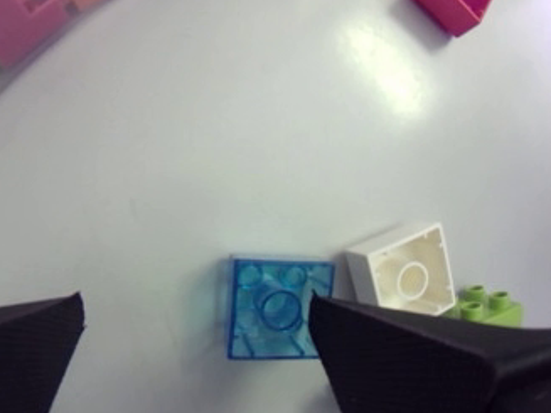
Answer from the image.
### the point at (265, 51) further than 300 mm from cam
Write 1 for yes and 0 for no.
0

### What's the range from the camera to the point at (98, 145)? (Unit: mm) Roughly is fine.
123

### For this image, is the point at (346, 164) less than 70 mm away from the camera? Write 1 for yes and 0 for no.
0

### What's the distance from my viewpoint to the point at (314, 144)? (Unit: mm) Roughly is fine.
140

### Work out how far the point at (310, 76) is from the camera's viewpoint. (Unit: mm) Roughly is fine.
141

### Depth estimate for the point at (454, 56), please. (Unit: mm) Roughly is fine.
157

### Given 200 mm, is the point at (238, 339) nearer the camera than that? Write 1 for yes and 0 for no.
1

